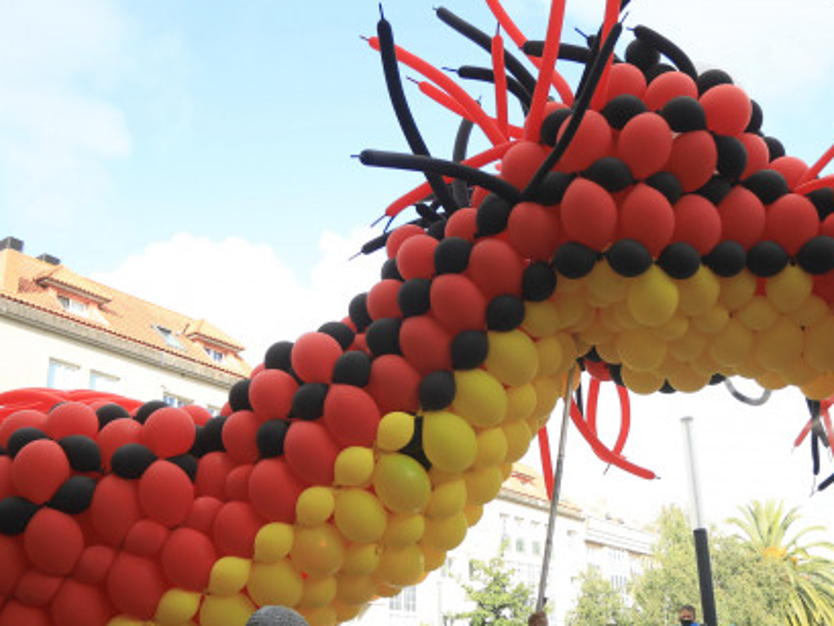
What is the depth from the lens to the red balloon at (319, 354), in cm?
370.1
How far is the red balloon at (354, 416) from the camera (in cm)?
352.9
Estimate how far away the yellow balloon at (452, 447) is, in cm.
353.5
